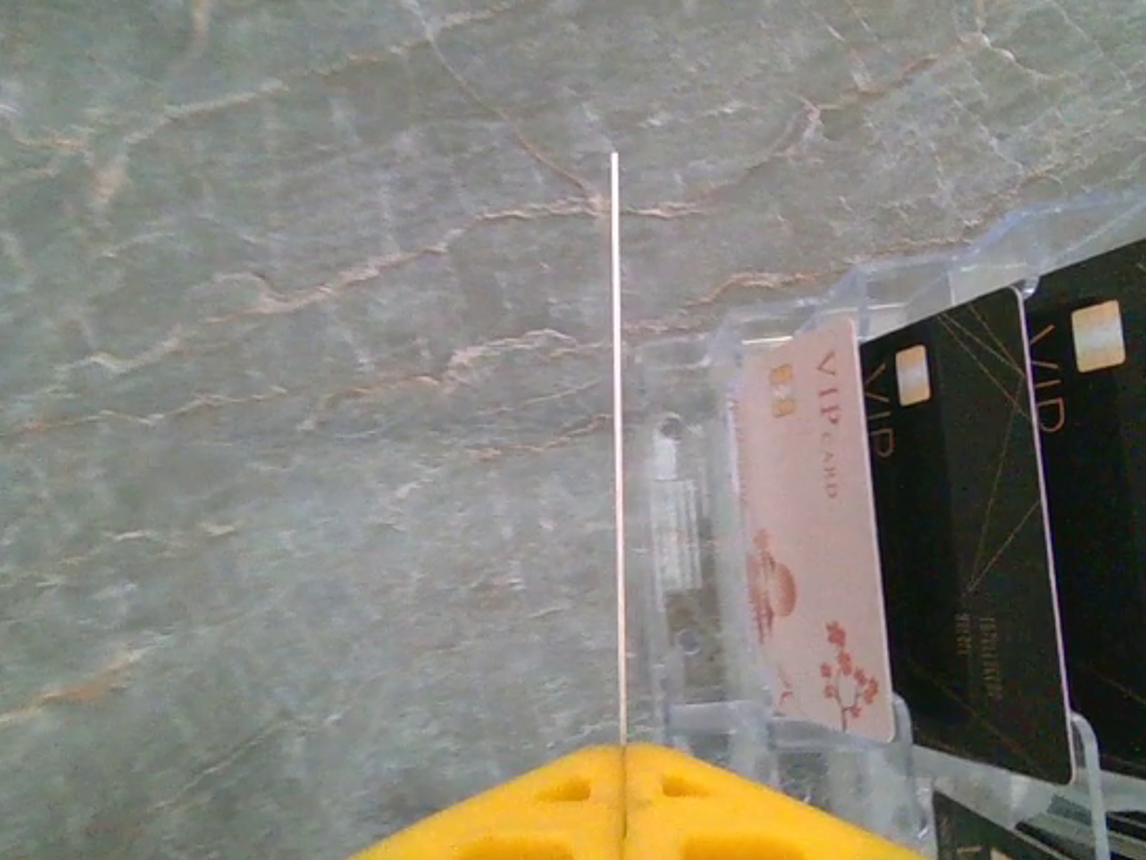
deeper object, the pink VIP card at pixel column 816, row 598 vs the black card at pixel column 970, row 617 - The pink VIP card
the black card at pixel column 970, row 617 tip-to-tip length - 0.08 meters
